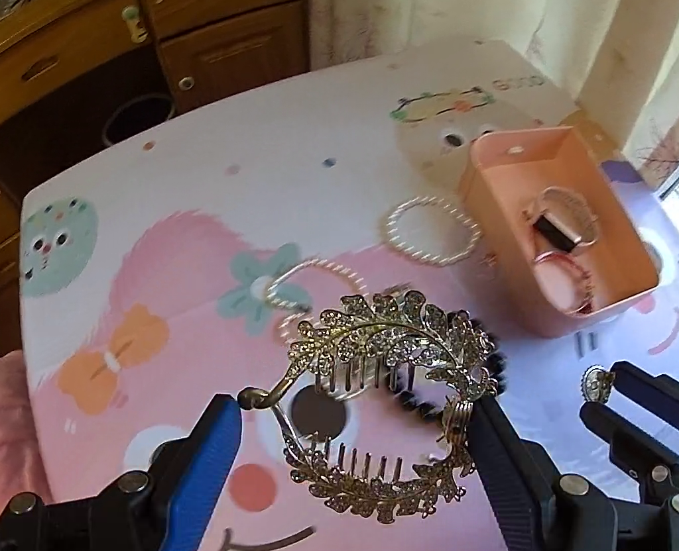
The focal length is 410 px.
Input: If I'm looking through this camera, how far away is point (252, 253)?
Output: 32.6 centimeters
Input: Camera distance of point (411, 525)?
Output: 23.0 centimeters
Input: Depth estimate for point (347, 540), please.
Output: 22.7 centimeters
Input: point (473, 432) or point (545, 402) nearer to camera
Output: Point (473, 432)
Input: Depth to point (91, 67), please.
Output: 65.8 centimeters
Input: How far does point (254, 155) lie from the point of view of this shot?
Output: 37.6 centimeters
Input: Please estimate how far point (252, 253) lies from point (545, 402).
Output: 25.7 centimeters
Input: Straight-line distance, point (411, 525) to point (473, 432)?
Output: 17.7 centimeters
